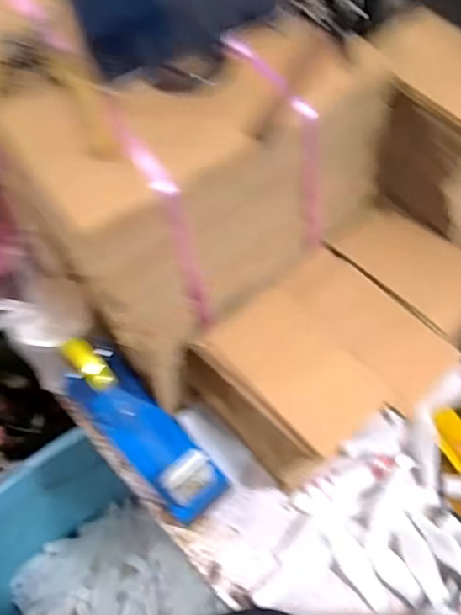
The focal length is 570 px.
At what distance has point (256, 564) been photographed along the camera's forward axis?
0.541m

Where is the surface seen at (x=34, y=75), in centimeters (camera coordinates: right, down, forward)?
(-14.6, -17.4, 46.1)

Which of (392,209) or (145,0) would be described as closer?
(145,0)

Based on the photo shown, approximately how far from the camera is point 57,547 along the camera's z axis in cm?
132.8

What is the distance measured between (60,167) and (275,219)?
6.83 inches

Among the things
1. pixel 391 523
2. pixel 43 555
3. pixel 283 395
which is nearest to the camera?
pixel 283 395

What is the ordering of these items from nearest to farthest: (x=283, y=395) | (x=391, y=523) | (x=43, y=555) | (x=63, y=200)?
(x=63, y=200)
(x=283, y=395)
(x=391, y=523)
(x=43, y=555)

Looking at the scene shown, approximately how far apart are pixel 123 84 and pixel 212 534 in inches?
16.29

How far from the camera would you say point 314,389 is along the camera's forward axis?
455 millimetres

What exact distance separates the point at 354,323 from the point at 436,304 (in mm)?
83

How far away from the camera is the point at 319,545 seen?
52.6cm

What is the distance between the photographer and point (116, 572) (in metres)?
1.261

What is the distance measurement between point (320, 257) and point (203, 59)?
0.198m

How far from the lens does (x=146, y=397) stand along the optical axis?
0.594m

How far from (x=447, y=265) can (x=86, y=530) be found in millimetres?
1163

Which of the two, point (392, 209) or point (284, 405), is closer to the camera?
point (284, 405)

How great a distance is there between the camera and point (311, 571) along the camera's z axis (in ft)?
1.709

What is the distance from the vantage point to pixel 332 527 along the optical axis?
534 mm

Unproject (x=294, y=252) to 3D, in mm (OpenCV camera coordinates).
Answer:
(61, -51, 538)

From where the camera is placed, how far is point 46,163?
1.407 feet

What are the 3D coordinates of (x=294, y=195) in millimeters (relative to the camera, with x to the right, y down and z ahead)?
(55, -94, 489)

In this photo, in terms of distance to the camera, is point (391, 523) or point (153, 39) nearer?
point (153, 39)

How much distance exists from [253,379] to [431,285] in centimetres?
19.4
